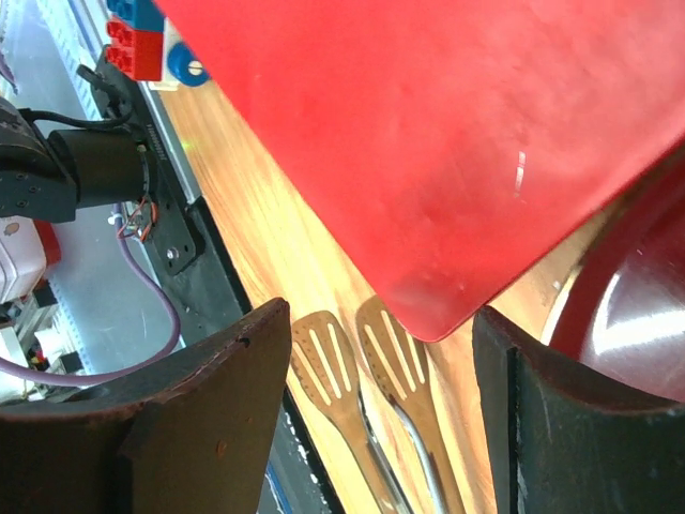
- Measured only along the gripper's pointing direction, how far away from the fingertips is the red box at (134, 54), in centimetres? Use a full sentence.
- The forward offset of the red box at (134, 54) from the gripper's fingertips along the tool axis is 20.2 cm.
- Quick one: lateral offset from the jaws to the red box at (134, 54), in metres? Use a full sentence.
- The lateral move that lines the hand up with the red box at (134, 54) is 0.164 m to the left.
